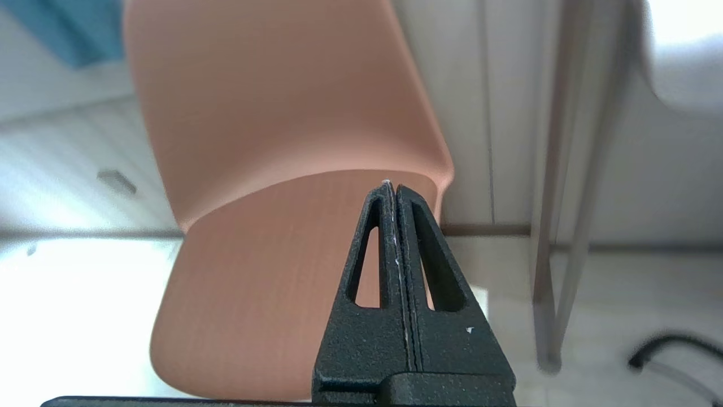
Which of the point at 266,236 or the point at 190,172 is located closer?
the point at 266,236

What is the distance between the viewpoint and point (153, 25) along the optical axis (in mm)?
541

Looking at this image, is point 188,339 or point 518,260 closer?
point 188,339

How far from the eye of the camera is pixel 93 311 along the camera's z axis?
4.560 feet

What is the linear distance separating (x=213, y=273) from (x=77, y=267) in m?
1.418

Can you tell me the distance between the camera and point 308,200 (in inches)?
24.93

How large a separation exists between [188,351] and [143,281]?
41.51 inches

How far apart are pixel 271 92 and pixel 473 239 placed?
0.751 meters

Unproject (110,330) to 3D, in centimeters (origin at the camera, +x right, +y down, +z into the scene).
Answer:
(-89.8, 43.1, 130.4)

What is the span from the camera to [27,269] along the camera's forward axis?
166.8 cm

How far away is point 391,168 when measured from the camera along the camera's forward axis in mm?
633

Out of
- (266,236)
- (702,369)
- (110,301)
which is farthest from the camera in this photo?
(110,301)

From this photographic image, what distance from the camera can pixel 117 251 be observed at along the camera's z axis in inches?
59.65

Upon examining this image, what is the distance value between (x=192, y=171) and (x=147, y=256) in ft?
3.086

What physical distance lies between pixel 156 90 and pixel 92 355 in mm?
1145

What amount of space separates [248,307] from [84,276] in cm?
143.1

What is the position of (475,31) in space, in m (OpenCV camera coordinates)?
(0.195, -0.305, 0.621)

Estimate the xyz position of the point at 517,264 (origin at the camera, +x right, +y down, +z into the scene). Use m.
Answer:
(0.435, 0.150, 1.016)

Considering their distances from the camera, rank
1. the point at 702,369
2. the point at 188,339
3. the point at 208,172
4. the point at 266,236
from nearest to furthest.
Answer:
the point at 188,339 < the point at 266,236 < the point at 208,172 < the point at 702,369

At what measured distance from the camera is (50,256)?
5.437 ft

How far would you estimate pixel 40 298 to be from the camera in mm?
1536

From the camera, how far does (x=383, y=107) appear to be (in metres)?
0.583
